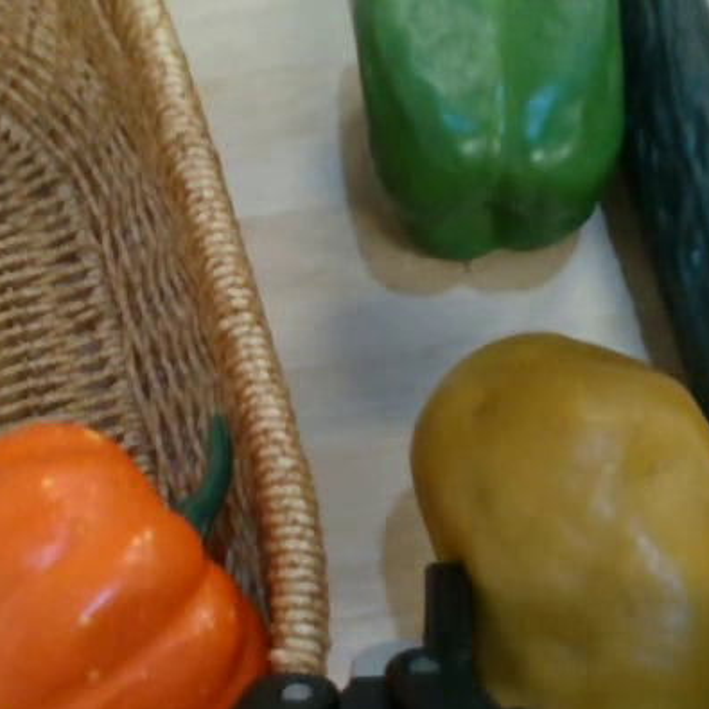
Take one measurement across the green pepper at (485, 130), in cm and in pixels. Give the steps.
Physical span ≈ 6.4 cm
Edges: (368, 130), (621, 130)
Span in the image = 621 − 368 = 253 px
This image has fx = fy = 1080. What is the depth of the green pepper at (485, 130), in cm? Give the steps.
Distance from the camera = focal length × physical span ÷ span in the image = 1080 × 6.4 ÷ 253 = 27.3 cm
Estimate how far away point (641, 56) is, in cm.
29.0
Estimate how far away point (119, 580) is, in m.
0.203
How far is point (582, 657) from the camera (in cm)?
16.7
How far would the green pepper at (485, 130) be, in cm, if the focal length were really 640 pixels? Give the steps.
Distance from the camera = focal length × physical span ÷ span in the image = 640 × 6.4 ÷ 253 = 16.2 cm
